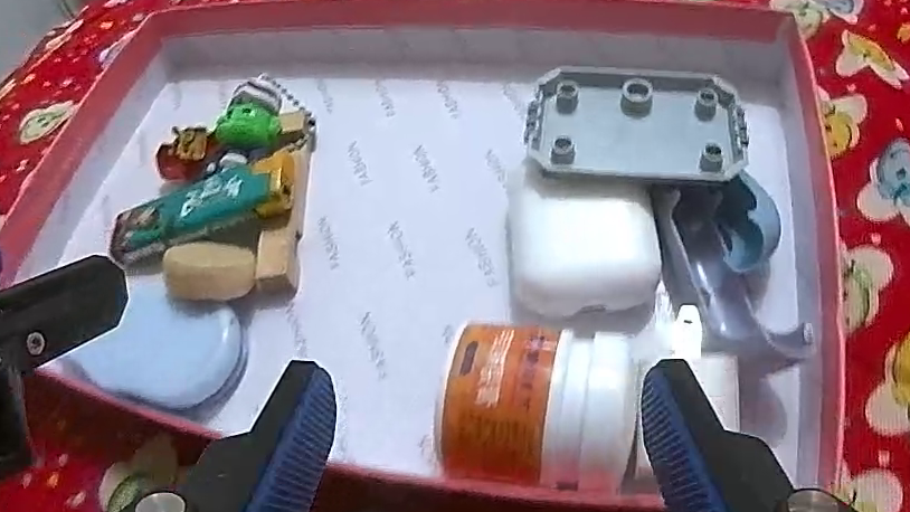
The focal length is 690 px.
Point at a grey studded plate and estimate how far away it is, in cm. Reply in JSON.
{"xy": [643, 124], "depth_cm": 21.4}
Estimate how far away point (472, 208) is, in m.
0.232
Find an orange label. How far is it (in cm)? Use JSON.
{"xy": [537, 404], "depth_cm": 14.7}
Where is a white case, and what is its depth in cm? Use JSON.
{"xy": [581, 253], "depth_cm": 19.1}
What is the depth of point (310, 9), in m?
0.276
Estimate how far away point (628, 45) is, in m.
0.254
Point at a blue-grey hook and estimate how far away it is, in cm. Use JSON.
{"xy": [749, 230], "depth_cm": 19.3}
